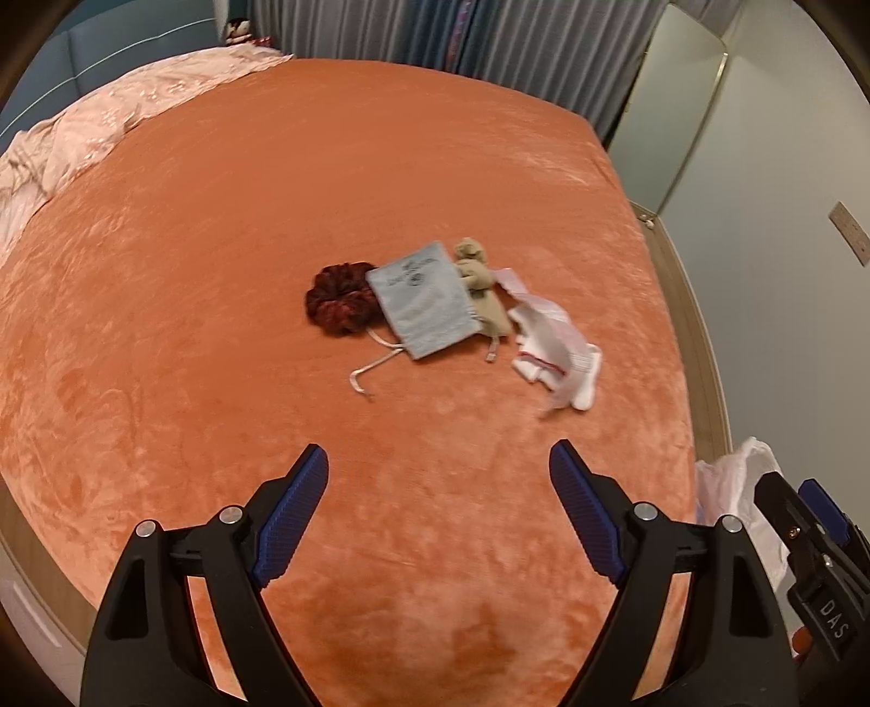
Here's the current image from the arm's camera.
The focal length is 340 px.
If arms enter from the left and right edges of the photo and the nearer arm always does the grasp, should the left arm take the white sock @ (583, 375)?
no
Which side of the frame, right or left, is free of the white sock @ (583, 375)?
left
